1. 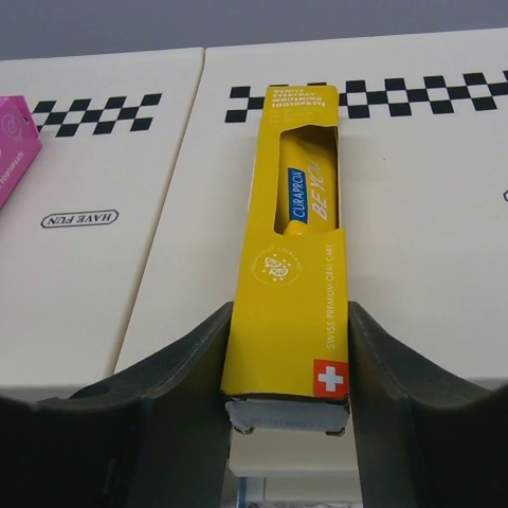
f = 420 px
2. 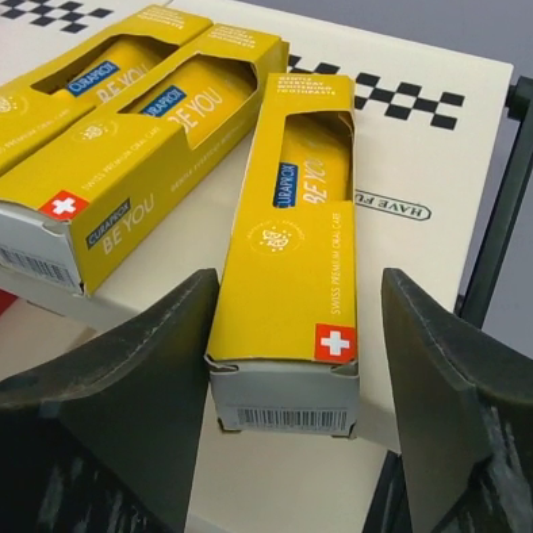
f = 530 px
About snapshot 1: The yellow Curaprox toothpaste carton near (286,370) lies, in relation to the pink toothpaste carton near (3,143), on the right side of it in the image.
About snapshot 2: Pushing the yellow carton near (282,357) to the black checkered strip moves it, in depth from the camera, farther
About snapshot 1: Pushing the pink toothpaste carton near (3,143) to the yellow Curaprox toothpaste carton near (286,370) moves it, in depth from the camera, closer
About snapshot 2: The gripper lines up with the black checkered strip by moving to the right.
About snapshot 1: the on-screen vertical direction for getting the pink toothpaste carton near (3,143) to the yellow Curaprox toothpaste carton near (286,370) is down
